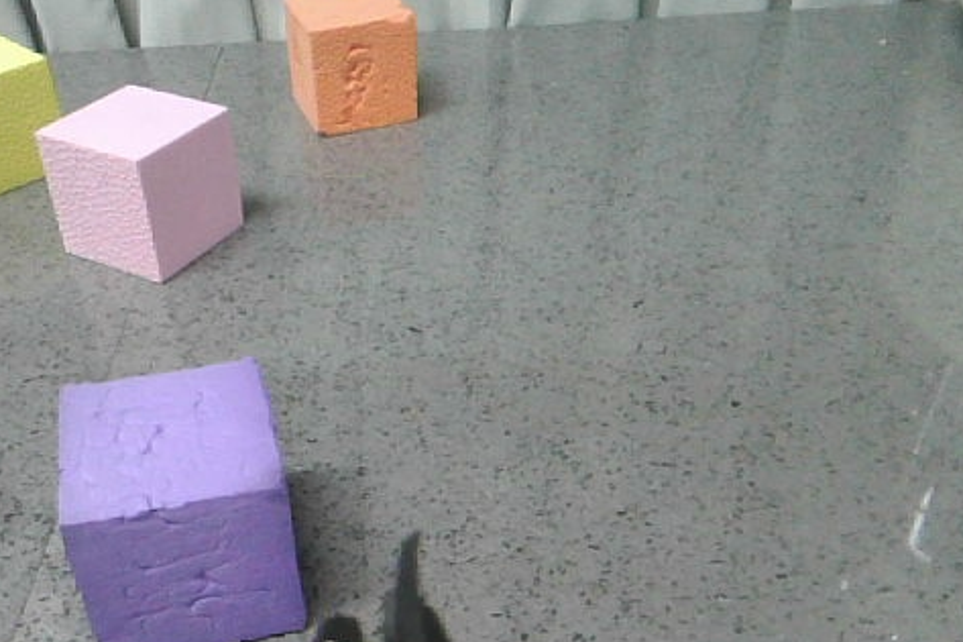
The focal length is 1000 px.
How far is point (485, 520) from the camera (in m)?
0.326
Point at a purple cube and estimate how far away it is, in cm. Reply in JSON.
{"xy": [176, 508], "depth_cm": 25.7}
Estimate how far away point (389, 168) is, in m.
0.533
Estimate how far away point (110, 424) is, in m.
0.282
